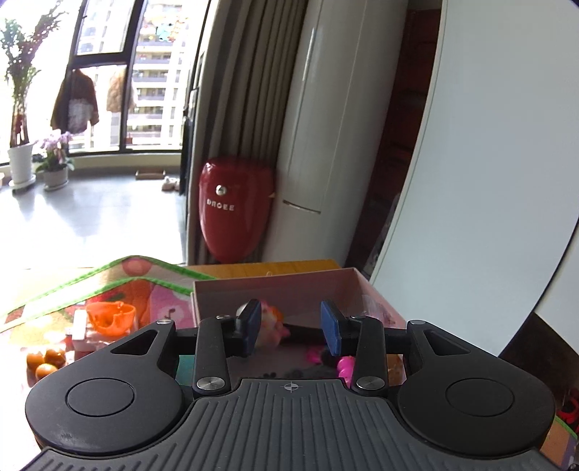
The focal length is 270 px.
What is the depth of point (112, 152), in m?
2.160
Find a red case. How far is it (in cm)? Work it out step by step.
Location: (235, 214)
Edges: (198, 209), (269, 211)
Span in the image = sqrt((269 - 198)^2 + (211 - 209)^2) = 71 px
Physical span: about 24.2 cm
Depth = focal length * physical span / span in the image = 270 * 24.2 / 71 = 92.0 cm
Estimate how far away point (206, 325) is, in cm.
8.9
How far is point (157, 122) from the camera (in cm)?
230.0
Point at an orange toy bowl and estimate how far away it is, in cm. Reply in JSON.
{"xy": [110, 319], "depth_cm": 21.7}
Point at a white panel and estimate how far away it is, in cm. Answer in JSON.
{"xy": [489, 163], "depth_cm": 44.9}
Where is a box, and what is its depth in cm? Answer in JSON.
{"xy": [275, 286], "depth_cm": 27.0}
